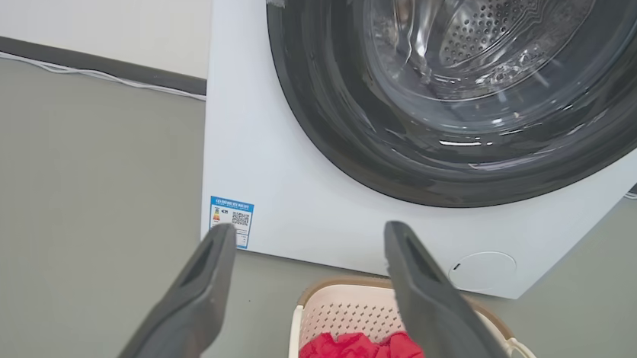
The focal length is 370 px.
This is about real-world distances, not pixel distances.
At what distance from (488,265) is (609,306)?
40.4 centimetres

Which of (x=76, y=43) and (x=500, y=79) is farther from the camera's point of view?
(x=76, y=43)

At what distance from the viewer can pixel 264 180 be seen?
571 mm

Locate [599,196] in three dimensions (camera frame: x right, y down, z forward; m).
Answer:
(0.417, 0.025, 0.551)

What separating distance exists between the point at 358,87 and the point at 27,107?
845 mm

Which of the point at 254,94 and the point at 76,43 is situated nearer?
the point at 254,94

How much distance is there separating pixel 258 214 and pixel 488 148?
0.358m

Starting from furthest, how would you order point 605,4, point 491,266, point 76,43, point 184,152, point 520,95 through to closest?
point 76,43, point 184,152, point 491,266, point 520,95, point 605,4

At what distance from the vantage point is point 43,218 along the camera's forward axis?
64.7 centimetres

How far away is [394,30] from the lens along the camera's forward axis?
45.8 cm

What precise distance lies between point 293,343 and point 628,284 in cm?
93.0

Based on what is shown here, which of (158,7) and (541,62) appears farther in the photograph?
(158,7)

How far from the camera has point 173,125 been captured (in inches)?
37.76

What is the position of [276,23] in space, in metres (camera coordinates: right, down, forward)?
(-0.044, -0.163, 0.407)

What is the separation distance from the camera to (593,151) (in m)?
0.483

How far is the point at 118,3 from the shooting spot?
1.015m

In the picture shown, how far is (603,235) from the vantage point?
3.380 feet

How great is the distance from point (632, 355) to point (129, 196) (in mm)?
1055

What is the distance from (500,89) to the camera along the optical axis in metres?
0.496

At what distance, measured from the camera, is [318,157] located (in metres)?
0.533

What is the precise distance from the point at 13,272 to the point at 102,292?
0.140 m

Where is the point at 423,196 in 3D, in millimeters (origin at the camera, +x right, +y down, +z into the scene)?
(148, 26, 533)

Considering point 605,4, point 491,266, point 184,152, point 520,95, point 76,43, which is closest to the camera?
point 605,4
